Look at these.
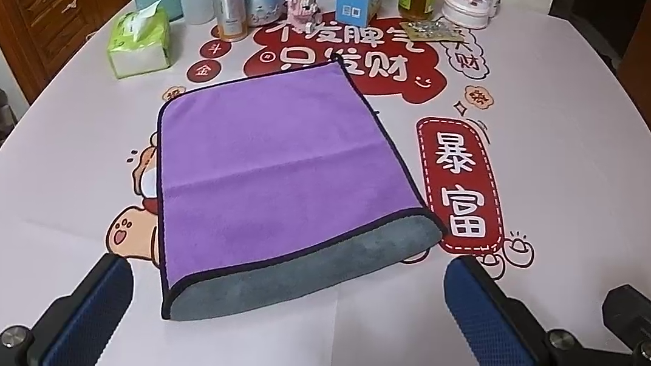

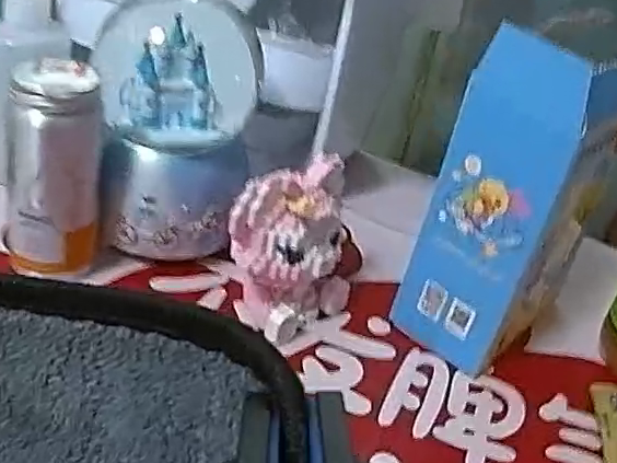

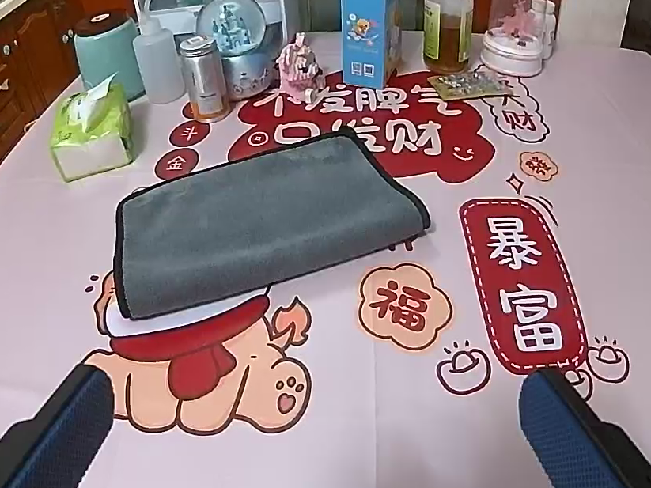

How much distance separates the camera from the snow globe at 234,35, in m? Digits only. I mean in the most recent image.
0.638
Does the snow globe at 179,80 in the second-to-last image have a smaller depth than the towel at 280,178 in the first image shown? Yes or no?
Yes
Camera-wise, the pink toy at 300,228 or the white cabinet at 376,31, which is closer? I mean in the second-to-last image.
pink toy
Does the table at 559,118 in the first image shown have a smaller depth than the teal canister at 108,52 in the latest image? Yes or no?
Yes
